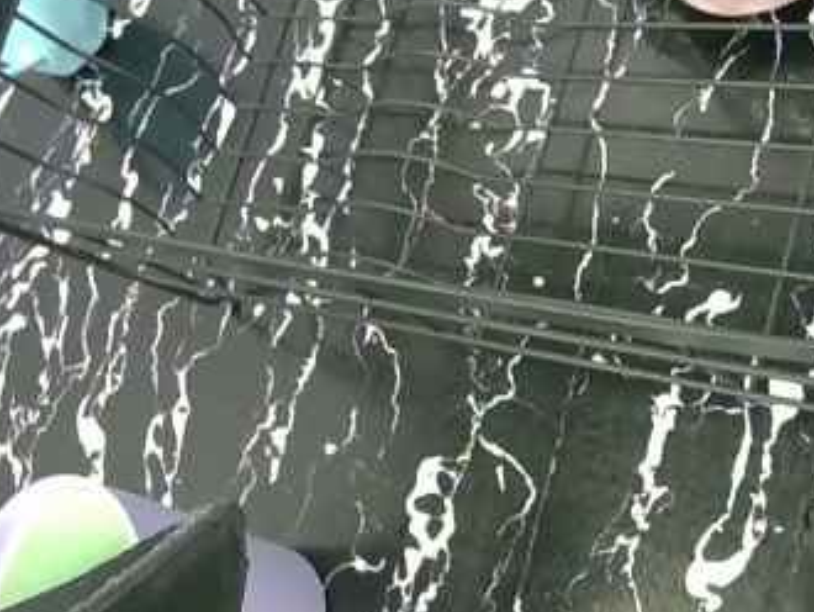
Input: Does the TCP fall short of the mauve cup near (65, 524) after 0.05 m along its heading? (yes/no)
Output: Yes.
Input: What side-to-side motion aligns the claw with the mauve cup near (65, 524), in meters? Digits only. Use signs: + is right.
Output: -0.170
